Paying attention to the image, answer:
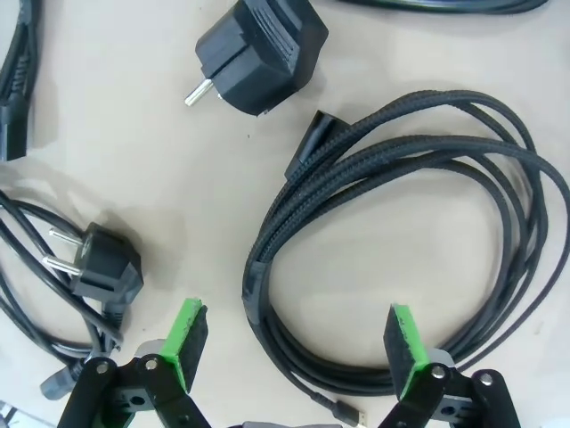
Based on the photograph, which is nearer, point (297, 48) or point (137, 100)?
point (297, 48)

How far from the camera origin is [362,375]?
17.8 cm

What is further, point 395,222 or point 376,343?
point 376,343

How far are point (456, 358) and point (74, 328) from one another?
0.859 feet

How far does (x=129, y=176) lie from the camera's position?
0.14 m

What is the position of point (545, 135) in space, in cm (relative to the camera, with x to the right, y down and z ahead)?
(12.4, -4.1, 11.7)

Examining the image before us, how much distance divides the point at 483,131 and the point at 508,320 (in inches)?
4.79

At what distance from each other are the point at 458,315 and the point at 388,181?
0.09 m

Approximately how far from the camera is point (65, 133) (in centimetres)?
13.4

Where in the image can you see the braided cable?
(283, 199)

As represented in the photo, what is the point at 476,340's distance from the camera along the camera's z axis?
16.2 centimetres

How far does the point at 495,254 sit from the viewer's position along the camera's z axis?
145 millimetres

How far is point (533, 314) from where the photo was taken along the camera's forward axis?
0.16 m

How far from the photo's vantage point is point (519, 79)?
0.358ft

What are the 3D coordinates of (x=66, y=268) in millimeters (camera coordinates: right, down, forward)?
(-103, 23, 125)

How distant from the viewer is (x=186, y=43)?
0.378 feet

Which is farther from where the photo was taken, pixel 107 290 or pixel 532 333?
pixel 532 333

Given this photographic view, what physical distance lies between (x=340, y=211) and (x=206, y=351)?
4.77 inches
